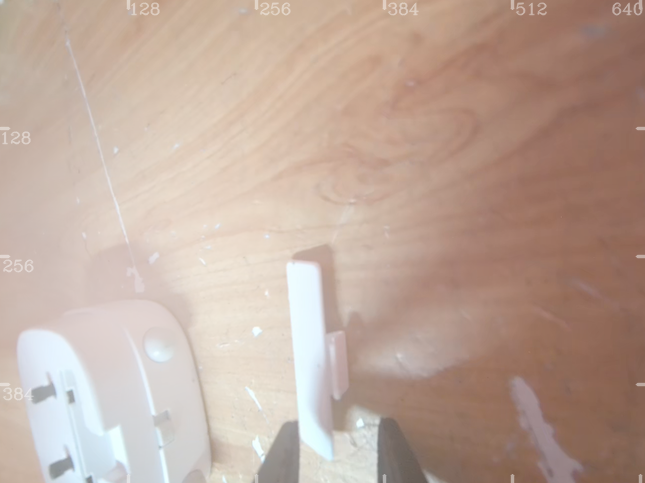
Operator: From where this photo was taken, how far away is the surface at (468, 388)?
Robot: about 0.083 metres
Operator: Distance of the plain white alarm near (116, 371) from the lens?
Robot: about 0.130 metres
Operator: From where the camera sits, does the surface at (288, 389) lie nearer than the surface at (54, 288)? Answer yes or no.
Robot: yes
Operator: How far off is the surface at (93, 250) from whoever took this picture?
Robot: about 0.200 metres
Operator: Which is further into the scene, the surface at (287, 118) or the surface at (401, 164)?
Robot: the surface at (287, 118)
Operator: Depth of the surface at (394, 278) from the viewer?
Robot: about 0.091 metres
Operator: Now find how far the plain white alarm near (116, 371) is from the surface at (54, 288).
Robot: about 0.161 metres
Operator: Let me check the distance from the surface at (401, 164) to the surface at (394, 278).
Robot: about 0.029 metres
